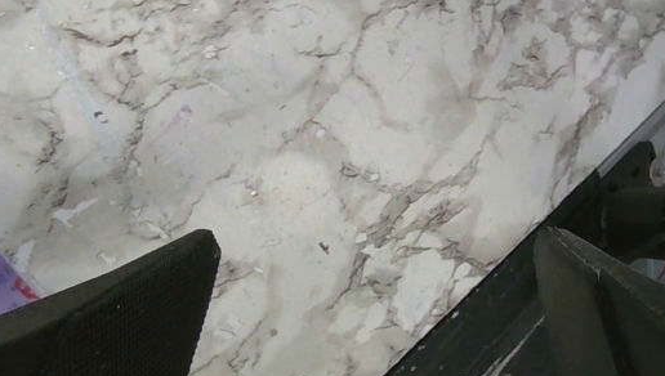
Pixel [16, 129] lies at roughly 244 mm from the camera.
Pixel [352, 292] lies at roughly 336 mm from the camera.
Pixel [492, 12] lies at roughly 399 mm from the camera.
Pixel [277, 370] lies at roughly 310 mm from the camera.
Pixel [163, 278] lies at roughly 120 mm from the camera.
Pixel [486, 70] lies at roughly 397 mm from the camera.
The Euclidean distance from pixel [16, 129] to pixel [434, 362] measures 274 mm.
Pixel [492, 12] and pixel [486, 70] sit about 45 mm from each other.
